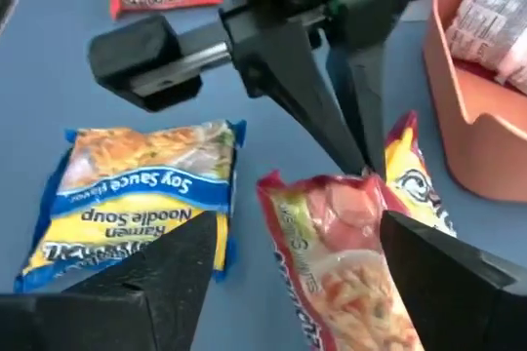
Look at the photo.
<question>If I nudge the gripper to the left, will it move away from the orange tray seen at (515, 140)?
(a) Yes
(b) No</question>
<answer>a</answer>
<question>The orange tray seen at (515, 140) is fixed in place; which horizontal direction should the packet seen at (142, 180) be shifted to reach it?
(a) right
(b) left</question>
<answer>a</answer>
